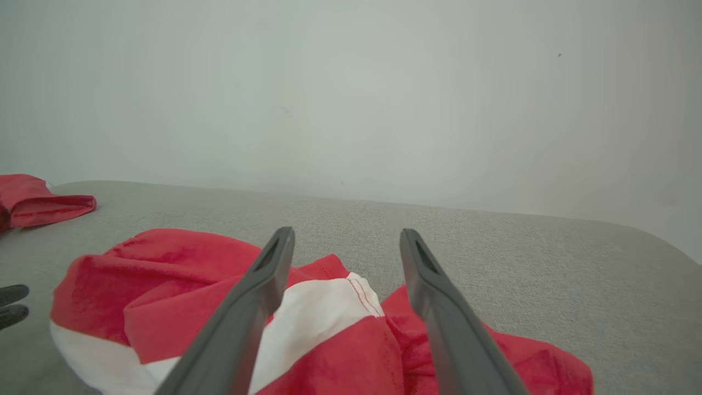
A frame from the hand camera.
Q: Along the viewing direction, how far away is the point at (496, 271)?
A: 10.2 inches.
Q: How far from the camera would you say the point at (157, 188) is?
A: 17.4 inches.
Q: Measure the straight-line distance from the point at (161, 195) to the point at (70, 49).
A: 22.4 inches.
Q: If I'm looking through this camera, how far away is the point at (189, 303)?
A: 6.2 inches.
Q: For this image, determine the depth of the point at (161, 195).
A: 16.2 inches.
Q: Judging by depth only, is the point at (70, 49) nearer to the viewer than the point at (629, 382)? Answer yes or no.
A: No.
Q: I want to know how far the point at (162, 306) is from the camera.
A: 6.1 inches.
Q: Between the point at (629, 382) and the point at (496, 271), what's the distance?
A: 4.7 inches.
